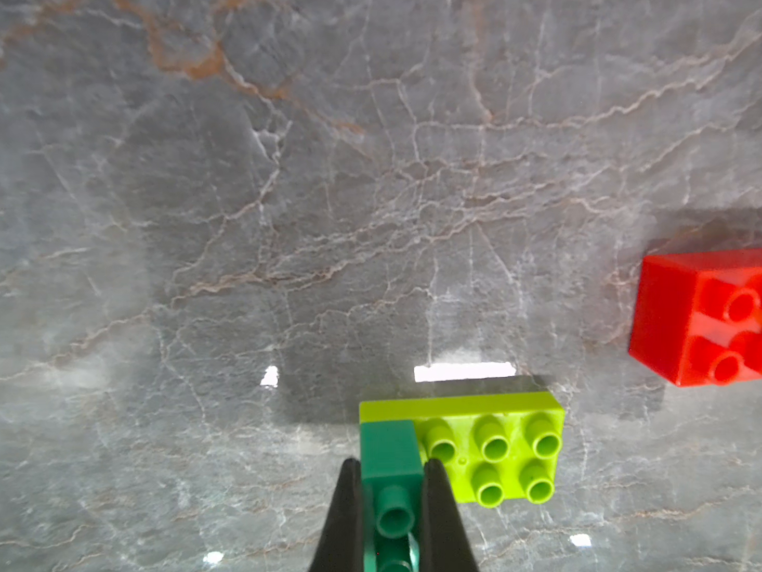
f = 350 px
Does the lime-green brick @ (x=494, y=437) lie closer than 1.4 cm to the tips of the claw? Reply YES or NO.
NO.
